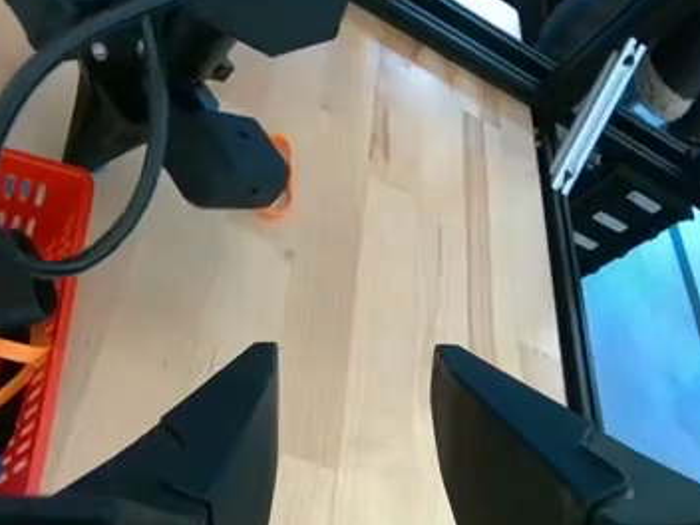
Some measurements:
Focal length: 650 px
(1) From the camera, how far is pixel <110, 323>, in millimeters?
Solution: approximately 323 mm
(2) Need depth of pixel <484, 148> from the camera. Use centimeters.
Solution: approximately 60.6 cm
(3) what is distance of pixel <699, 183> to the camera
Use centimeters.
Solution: approximately 77.7 cm
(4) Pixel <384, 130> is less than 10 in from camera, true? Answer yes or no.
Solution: no
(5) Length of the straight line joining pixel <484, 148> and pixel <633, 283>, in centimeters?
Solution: approximately 201.5 cm
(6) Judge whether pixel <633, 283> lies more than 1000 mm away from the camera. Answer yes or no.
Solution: yes
